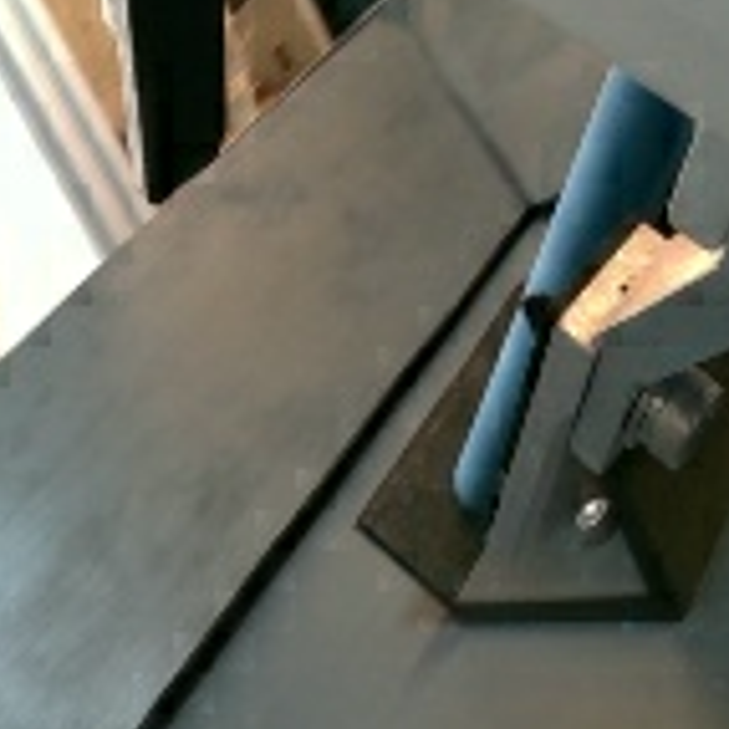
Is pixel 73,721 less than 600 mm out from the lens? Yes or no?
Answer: Yes
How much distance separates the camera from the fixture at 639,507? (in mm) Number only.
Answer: 203
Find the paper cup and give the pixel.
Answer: Not visible
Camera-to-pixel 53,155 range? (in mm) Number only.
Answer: 585
